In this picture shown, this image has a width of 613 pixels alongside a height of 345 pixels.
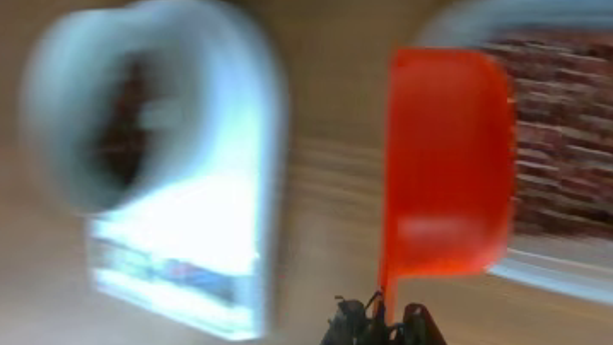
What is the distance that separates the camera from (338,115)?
1.136 feet

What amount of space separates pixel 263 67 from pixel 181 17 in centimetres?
6.0

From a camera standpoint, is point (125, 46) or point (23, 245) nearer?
point (125, 46)

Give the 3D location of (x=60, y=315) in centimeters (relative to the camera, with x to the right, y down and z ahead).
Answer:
(-20.9, 12.2, 53.0)

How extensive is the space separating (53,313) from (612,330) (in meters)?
0.461

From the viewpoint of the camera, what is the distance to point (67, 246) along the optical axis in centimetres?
51.7

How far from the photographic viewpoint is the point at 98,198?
0.369 m

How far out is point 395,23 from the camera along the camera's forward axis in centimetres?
31.8

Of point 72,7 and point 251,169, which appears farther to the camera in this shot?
point 72,7

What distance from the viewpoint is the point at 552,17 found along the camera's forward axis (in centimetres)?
21.6

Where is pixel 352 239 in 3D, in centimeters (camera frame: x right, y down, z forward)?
(3.0, 4.1, 34.7)

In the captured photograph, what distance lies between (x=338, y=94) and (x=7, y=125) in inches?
14.40

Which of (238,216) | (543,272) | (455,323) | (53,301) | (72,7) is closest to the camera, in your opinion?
(543,272)

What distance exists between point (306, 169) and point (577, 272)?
0.193m

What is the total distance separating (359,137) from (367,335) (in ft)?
0.861

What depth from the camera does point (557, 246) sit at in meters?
0.227

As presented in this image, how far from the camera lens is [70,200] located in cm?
36.5

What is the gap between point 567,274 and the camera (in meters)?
0.205

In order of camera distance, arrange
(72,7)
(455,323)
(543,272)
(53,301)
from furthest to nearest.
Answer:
1. (53,301)
2. (72,7)
3. (455,323)
4. (543,272)

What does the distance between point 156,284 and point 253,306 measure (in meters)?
0.086

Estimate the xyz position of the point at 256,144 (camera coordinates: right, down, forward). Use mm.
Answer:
(-30, -18, 360)

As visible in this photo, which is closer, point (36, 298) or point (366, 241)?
point (366, 241)

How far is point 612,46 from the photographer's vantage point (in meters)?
0.210
